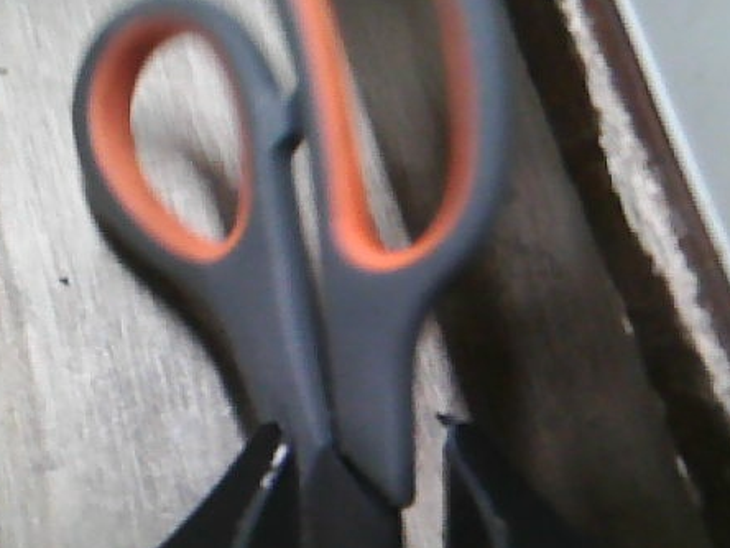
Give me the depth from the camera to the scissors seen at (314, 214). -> 11.2 centimeters
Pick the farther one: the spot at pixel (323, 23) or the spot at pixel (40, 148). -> the spot at pixel (40, 148)
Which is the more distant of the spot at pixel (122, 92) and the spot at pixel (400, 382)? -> the spot at pixel (122, 92)
